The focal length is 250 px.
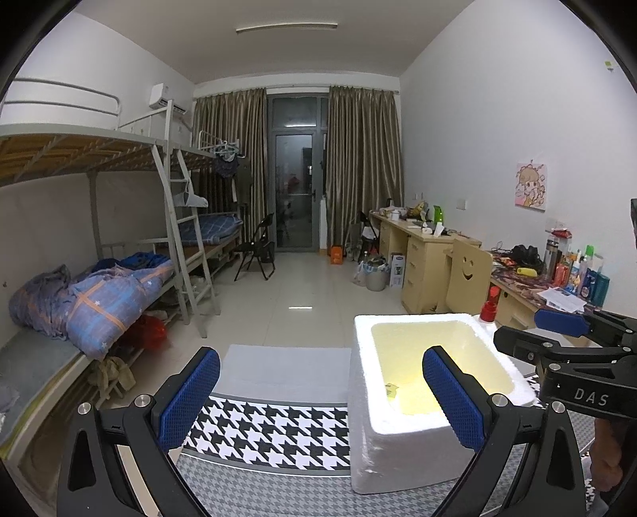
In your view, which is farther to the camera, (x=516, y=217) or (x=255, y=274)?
(x=255, y=274)

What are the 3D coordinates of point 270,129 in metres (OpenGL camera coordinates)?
(-0.786, 2.348, -3.335)

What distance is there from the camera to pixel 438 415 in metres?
0.157

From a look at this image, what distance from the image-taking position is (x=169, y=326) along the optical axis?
1810 millimetres

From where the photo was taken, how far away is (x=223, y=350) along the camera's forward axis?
1609mm

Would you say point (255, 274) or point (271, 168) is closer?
point (255, 274)

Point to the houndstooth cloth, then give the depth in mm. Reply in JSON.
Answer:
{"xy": [271, 430], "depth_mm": 306}

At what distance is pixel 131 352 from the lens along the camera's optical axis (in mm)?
1237

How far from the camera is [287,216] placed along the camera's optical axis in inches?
152.28

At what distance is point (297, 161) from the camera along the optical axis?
3.568 m

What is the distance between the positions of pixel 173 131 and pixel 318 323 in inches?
131.04

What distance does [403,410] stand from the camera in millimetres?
287

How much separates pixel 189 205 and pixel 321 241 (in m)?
2.472

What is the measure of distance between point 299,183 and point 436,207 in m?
2.177

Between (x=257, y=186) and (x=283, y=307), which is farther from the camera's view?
(x=257, y=186)

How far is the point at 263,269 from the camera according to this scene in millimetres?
3199

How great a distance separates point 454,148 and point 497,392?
2568mm

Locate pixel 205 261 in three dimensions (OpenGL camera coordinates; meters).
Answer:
(-0.964, 0.131, -1.902)
